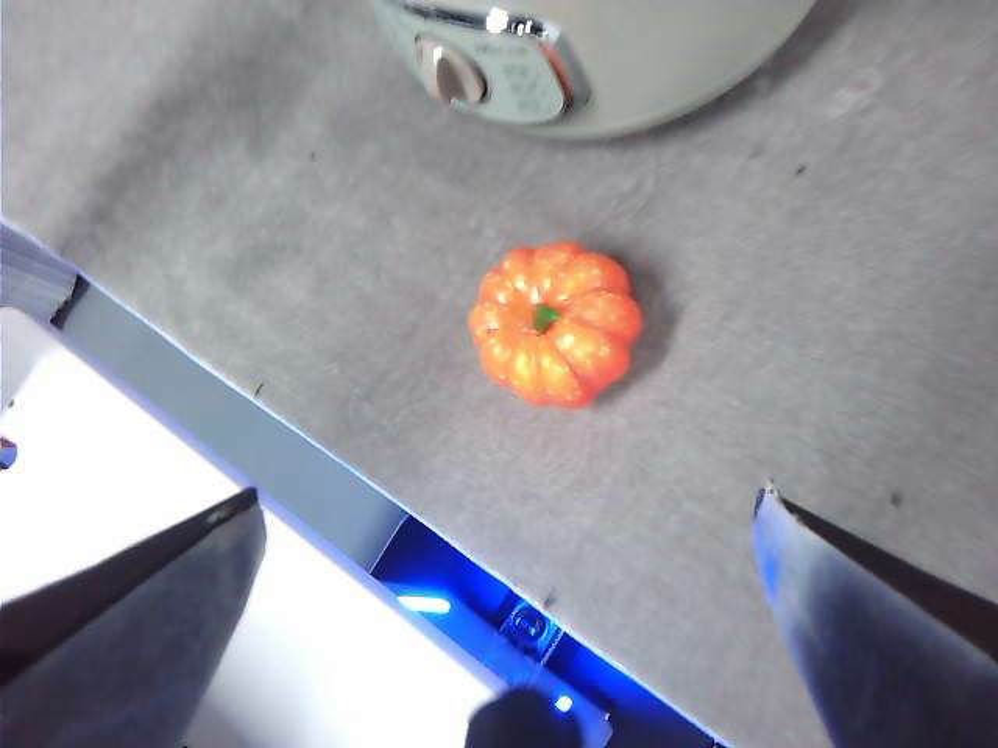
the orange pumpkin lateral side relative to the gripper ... right
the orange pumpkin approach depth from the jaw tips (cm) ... 19.9
